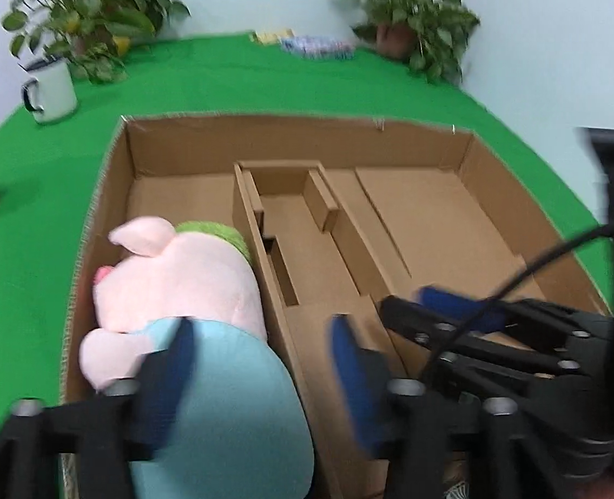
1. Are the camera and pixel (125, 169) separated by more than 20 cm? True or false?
true
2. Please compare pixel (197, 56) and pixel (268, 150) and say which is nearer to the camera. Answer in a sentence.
Of pixel (197, 56) and pixel (268, 150), the one in front from the camera's view is pixel (268, 150).
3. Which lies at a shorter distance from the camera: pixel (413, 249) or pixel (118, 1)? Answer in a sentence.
Of the two, pixel (413, 249) and pixel (118, 1), the one nearest the camera is pixel (413, 249).
